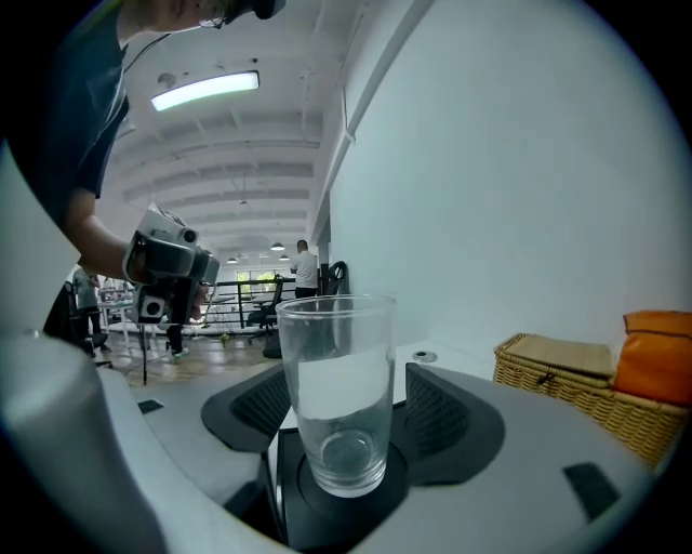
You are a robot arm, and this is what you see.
How far away does point (293, 176) sit from the point where this was shot?
Approximately 3.43 metres.

depth from camera for point (247, 194)
Approximately 3.89 metres.

Check the photo: how much farther is point (251, 343) than point (297, 141)?
Approximately 0.43 metres.

Point (363, 263) is how far from the camera?
Approximately 1.06 metres.

How far back from the lens is point (275, 203)?
Approximately 4.52 metres.

Let me check the distance from point (275, 203) to point (293, 176).
Approximately 1.44 metres.

how far away is point (381, 236) from the camera in this shot
Approximately 0.81 metres.

